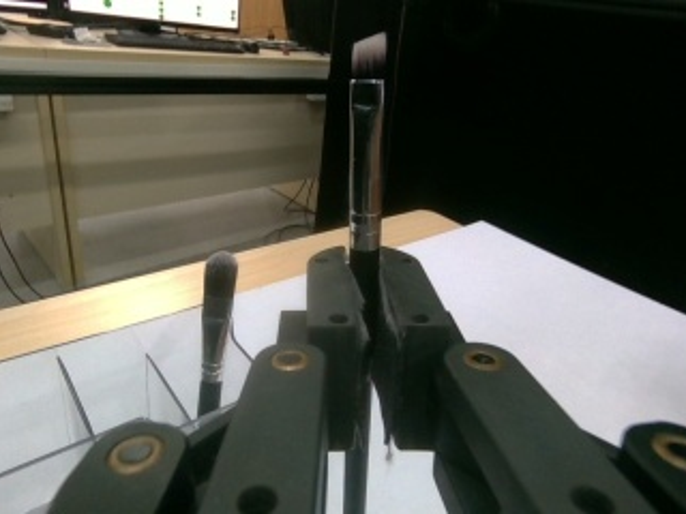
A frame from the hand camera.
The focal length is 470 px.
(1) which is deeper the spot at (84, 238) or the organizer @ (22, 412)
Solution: the spot at (84, 238)
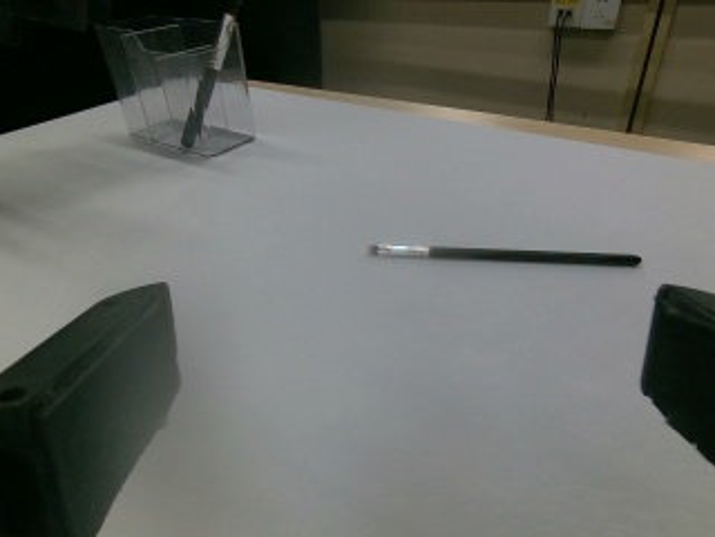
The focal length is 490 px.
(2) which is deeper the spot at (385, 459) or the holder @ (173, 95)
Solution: the holder @ (173, 95)
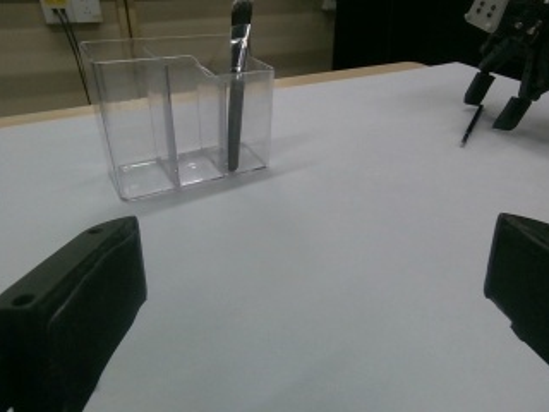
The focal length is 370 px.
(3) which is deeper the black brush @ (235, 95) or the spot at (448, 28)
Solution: the spot at (448, 28)
